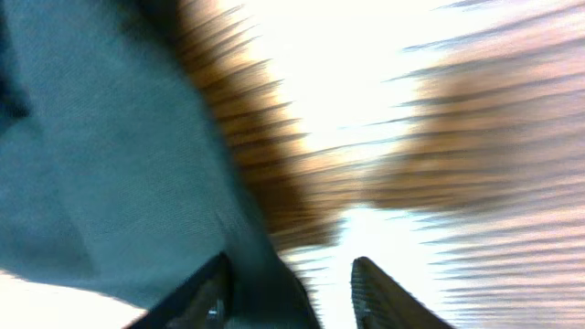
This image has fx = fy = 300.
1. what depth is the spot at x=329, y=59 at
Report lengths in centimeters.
10.3
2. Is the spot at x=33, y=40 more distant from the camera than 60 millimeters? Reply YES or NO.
YES
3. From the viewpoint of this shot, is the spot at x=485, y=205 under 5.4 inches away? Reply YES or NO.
YES
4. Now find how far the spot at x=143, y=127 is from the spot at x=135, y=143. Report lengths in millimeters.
9
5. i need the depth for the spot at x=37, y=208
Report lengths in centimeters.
15.1
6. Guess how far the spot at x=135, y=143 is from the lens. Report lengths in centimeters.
12.2
